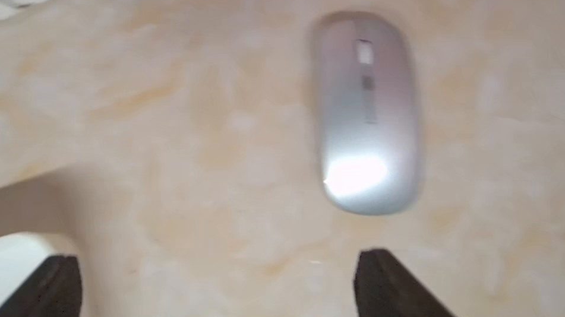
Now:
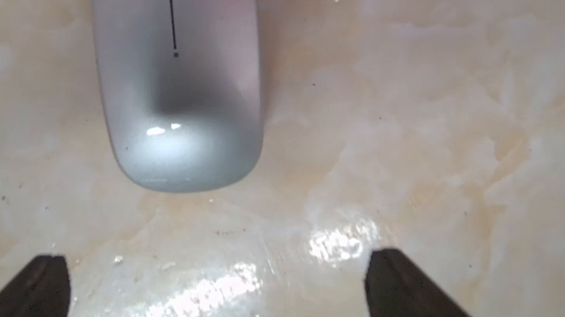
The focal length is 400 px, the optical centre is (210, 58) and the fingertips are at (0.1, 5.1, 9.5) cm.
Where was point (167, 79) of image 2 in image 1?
[363, 138]
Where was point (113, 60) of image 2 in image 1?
[330, 124]
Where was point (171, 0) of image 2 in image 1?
[368, 92]
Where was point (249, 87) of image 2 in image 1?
[411, 149]
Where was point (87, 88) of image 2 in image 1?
[299, 144]
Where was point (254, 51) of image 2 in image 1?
[412, 128]
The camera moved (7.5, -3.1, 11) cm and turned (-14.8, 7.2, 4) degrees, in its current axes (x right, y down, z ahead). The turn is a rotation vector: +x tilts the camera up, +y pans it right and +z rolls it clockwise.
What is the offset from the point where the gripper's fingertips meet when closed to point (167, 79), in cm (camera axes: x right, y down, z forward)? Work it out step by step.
Same point in image 1: (363, 138)
Lens distortion: small
Without the rotation = (363, 138) rotated by (14.8, -7.2, -4) degrees = (307, 24)
Disparity in x = 307 - 167 = 140 px
Pixels from centre = 307 - 210 = 97 px
Depth = (focal length × move right - pixels from centre × move ahead) / disparity = (400 × 7.5 - 97 × 11) / 140 = (3000 - 1067) / 140 = 1933 / 140 = 13.8 cm
Right of the camera = (x - centre x) × depth / focal length = (167 - 210) × 13.8 / 400 = -1.5 cm
Down from the camera = (y - centre y) × depth / focal length = (79 - 58) × 13.8 / 400 = 0.7 cm
From the fingertips = (right, down, depth) - fingertips = (-1.5, 0.7, 13.8) - (0.1, 5.1, 9.5) = (-1.6, -4.4, 4.3) cm
If I closed now, would that point be between the fingertips? no
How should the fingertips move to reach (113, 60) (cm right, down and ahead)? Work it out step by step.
Same point in image 1: (330, 124)
Lens distortion: small
Without the rotation = (330, 124) rotated by (14.8, -7.2, -4) degrees = (277, 13)
Disparity in x = 277 - 113 = 164 px
Pixels from centre = 277 - 210 = 67 px
Depth = (focal length × move right - pixels from centre × move ahead) / disparity = (400 × 7.5 - 67 × 11) / 164 = (3000 - 737) / 164 = 2263 / 164 = 13.8 cm
Right of the camera = (x - centre x) × depth / focal length = (113 - 210) × 13.8 / 400 = -3.3 cm
Down from the camera = (y - centre y) × depth / focal length = (60 - 58) × 13.8 / 400 = 0.1 cm
From the fingertips = (right, down, depth) - fingertips = (-3.3, 0.1, 13.8) - (0.1, 5.1, 9.5) = (-3.4, -5.0, 4.3) cm
If I closed now, would that point be between the fingertips? no
